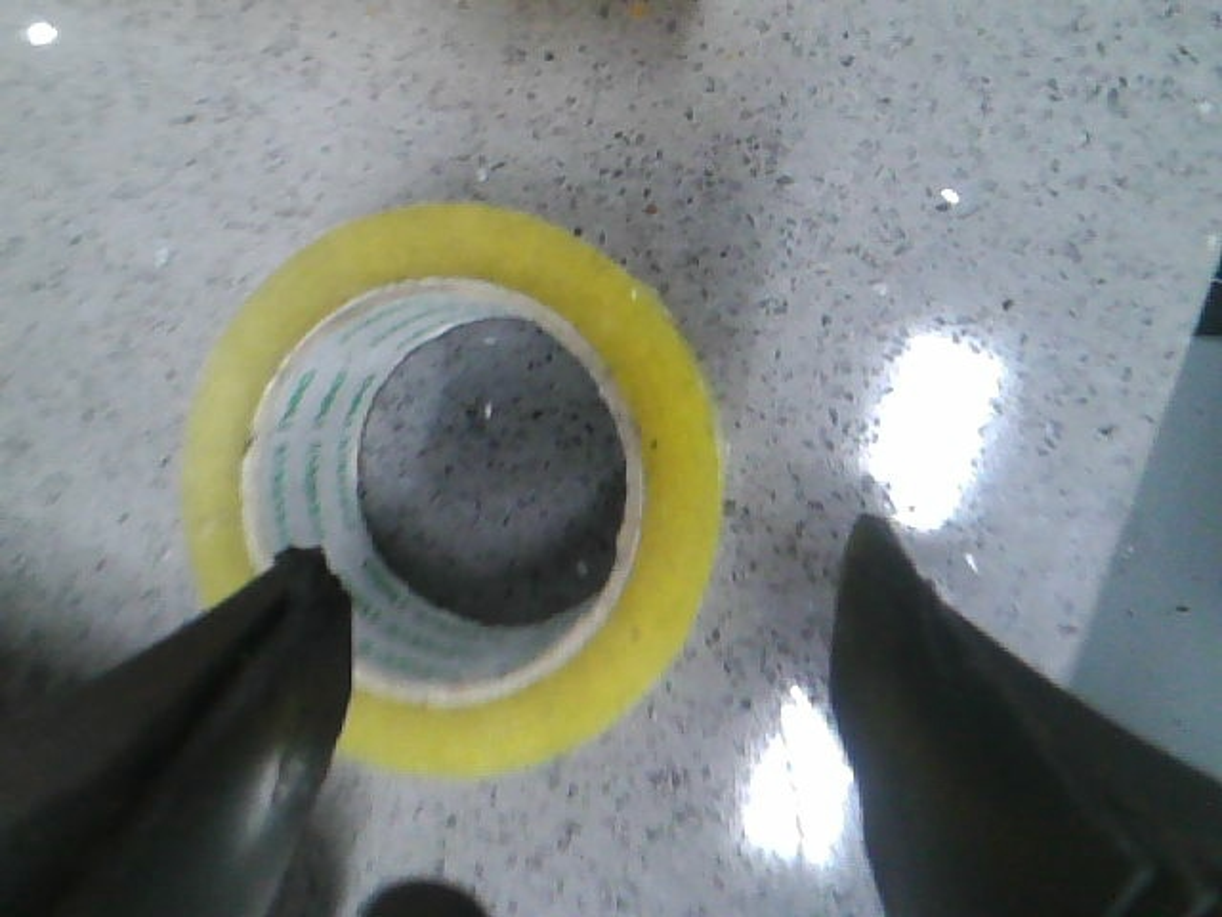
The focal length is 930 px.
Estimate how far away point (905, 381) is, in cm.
21.5
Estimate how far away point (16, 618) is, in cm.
25.2
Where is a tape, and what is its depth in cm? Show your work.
Position in the image: (516, 711)
Endpoints: (270, 277), (649, 683)
Apparent span = √((649 - 270)² + (683 - 277)²) = 555 px
Physical span ≈ 11.0 cm
Depth = focal length · physical span / apparent span = 930 · 11.0 / 555 = 18.4 cm
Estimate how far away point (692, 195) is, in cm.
22.3
